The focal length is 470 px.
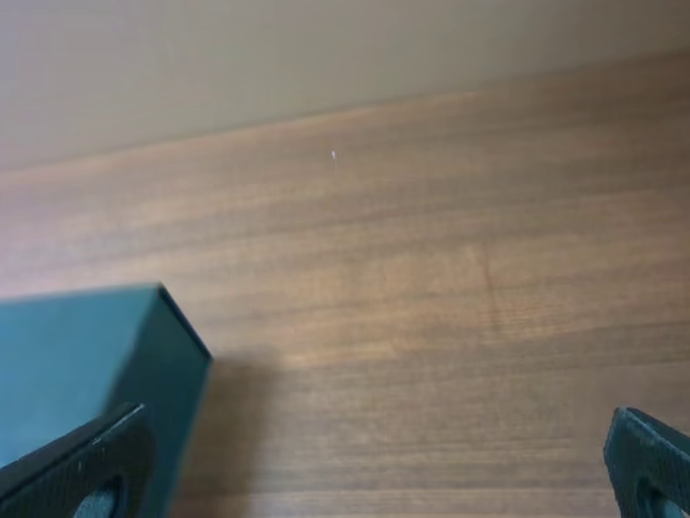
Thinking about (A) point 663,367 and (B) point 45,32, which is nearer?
(A) point 663,367

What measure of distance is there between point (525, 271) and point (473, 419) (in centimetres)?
12.9

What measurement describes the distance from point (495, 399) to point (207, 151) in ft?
1.529

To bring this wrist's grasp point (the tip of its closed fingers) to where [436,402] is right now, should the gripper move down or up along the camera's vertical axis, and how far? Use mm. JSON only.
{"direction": "down", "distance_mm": 55}

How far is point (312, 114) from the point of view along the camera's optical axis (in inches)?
24.13

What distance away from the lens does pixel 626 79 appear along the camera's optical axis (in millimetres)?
523

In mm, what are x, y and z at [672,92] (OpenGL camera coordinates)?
(362, 184, -483)

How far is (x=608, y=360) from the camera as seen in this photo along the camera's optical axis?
0.282m

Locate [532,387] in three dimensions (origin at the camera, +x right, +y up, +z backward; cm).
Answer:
(11.7, -8.0, -28.1)

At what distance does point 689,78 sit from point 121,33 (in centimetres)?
65.1

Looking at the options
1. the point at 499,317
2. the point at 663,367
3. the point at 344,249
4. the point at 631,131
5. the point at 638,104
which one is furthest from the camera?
the point at 638,104

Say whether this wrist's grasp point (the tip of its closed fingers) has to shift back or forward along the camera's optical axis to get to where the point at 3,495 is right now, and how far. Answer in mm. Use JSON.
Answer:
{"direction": "back", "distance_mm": 32}

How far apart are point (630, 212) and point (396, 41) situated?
335 mm

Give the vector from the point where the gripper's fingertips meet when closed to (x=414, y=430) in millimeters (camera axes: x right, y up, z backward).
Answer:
(35, -69, -185)

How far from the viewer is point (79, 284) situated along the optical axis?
455mm

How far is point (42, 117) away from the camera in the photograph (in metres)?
0.621

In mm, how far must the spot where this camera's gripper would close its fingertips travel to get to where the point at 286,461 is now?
214

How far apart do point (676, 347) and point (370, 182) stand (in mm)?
302

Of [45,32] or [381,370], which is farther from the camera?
[45,32]

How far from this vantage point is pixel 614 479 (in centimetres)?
9.0

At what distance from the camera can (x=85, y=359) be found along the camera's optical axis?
10.50 inches

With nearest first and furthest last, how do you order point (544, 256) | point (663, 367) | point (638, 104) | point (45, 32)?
point (663, 367)
point (544, 256)
point (638, 104)
point (45, 32)

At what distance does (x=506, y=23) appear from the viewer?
1.746 feet

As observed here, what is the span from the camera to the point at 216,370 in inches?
13.67

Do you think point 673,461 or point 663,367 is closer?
point 673,461

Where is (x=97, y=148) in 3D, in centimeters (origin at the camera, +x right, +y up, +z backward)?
(-33.2, 14.8, -65.2)

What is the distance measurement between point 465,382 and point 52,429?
0.744 feet
